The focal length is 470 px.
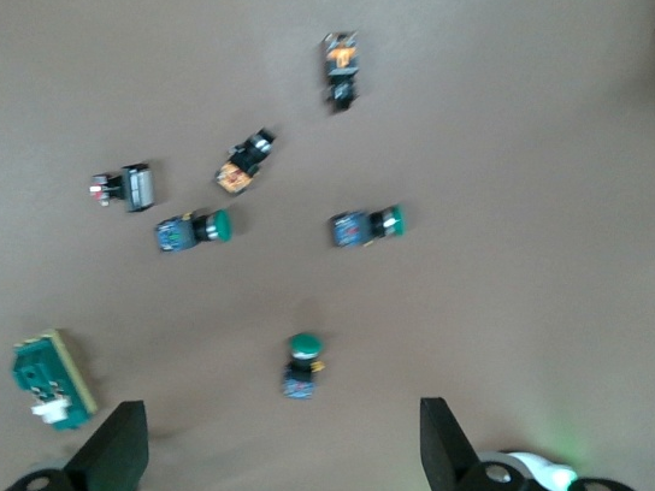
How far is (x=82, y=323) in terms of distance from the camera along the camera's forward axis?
565 millimetres

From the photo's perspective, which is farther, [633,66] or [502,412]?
[502,412]

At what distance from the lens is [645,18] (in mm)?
519

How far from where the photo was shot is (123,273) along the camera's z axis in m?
0.552

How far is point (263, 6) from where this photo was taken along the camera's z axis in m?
0.484

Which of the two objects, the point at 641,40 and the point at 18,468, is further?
the point at 18,468

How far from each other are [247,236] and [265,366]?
0.175 m

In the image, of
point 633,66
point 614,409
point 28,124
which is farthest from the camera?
point 614,409

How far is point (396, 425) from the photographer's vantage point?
25.28 inches

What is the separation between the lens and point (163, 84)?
19.58 inches

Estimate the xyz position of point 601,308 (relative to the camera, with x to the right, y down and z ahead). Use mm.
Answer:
(358, 83, 616)

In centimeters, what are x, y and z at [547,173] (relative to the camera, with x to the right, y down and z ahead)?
(26.2, -8.6, 56.0)

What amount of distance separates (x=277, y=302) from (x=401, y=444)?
27.3 cm

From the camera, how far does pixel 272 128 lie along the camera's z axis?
1.703 ft

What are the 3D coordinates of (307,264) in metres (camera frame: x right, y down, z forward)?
(-0.025, 0.022, 0.567)

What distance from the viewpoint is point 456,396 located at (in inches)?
25.07

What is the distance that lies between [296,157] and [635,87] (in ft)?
1.308

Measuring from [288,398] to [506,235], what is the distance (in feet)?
1.146

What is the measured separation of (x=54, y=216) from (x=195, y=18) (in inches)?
10.81

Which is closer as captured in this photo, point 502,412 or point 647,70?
point 647,70

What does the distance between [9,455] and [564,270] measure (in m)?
0.767

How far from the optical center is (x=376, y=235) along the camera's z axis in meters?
0.539

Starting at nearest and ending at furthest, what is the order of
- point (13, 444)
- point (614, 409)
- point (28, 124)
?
point (28, 124) → point (13, 444) → point (614, 409)
